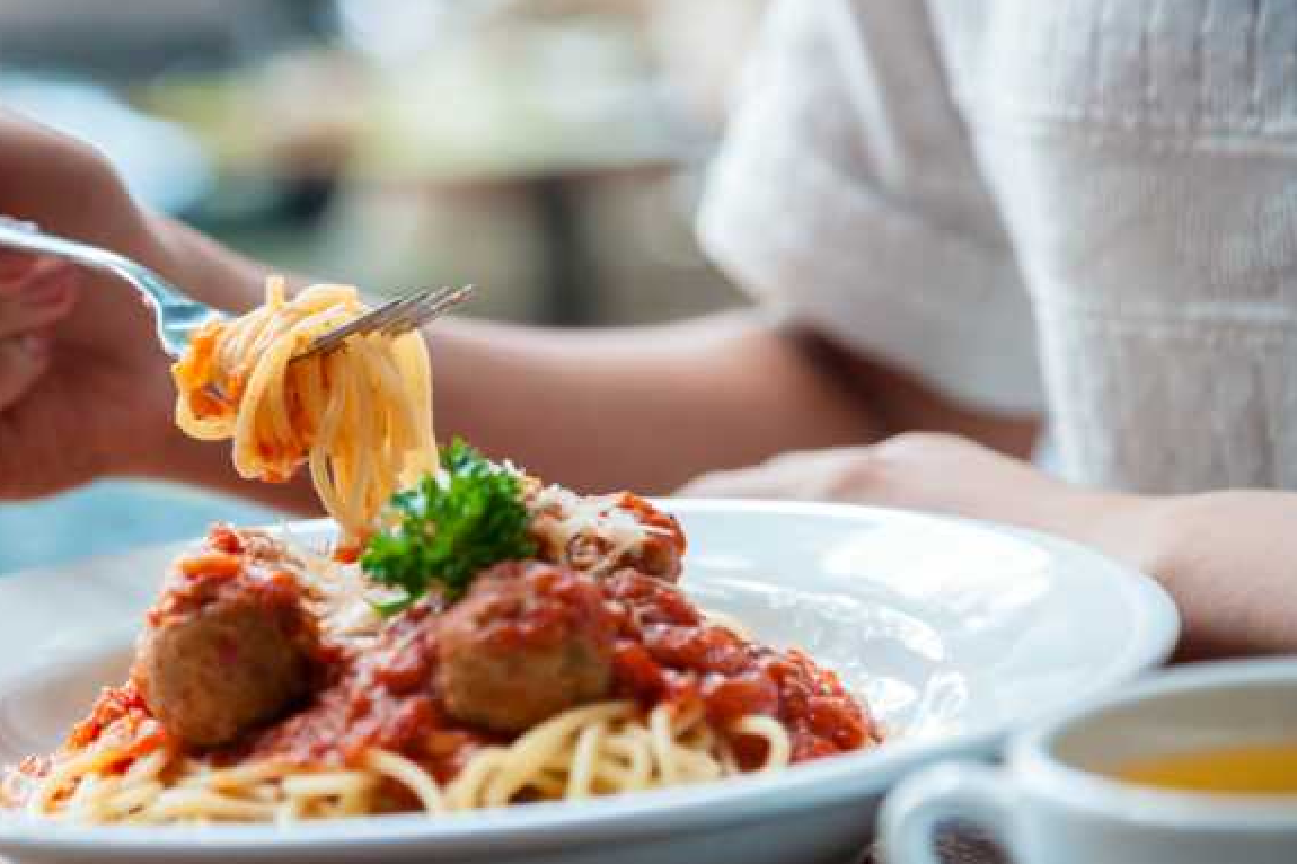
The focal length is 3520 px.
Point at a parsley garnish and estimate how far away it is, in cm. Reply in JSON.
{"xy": [450, 529], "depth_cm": 64.6}
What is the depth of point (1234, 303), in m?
0.884
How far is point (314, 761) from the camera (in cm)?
63.8
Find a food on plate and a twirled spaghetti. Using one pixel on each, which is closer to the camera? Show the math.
Food on plate: pixel (431, 673), depth ≈ 63.8 cm
Twirled spaghetti: pixel (312, 400), depth ≈ 75.6 cm
Compare the depths: 63.8 < 75.6
Closer: food on plate
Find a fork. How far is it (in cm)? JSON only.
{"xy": [156, 287], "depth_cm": 78.8}
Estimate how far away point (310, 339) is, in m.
0.745
